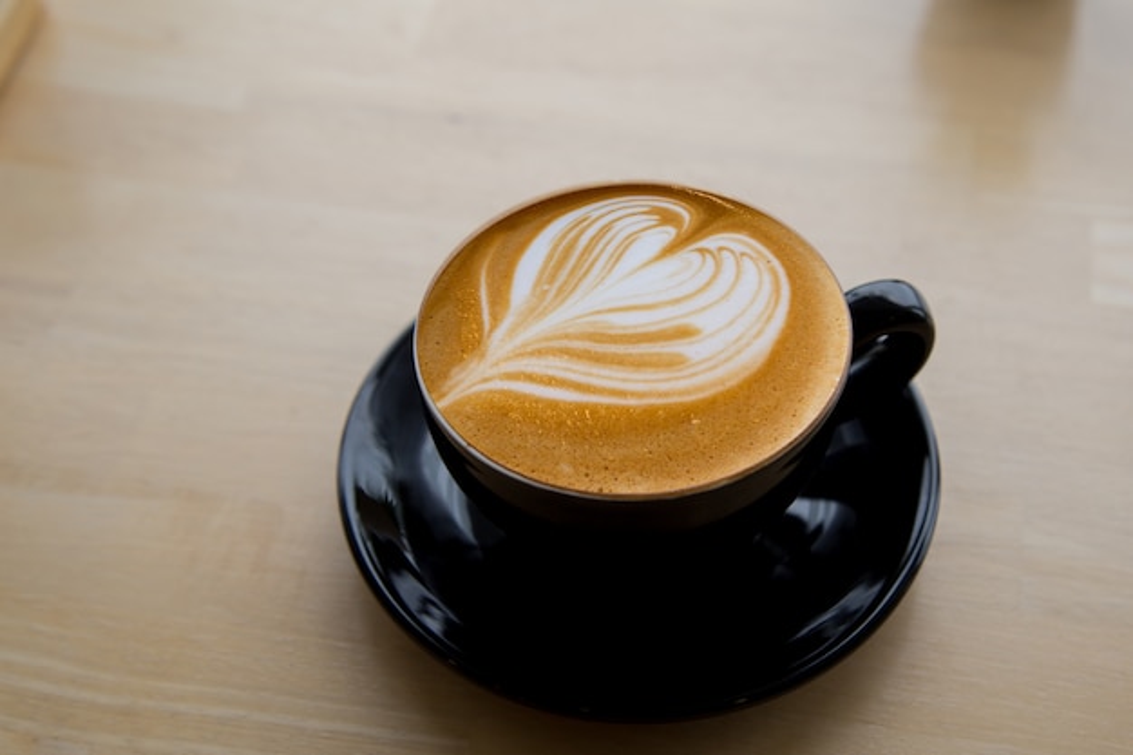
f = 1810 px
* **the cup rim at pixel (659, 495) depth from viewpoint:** 16 in
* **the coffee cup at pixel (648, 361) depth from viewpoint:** 16 in
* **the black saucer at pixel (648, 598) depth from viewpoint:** 17 in
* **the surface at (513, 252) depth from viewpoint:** 18 in
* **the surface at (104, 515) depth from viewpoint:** 19 in
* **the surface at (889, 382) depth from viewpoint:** 18 in
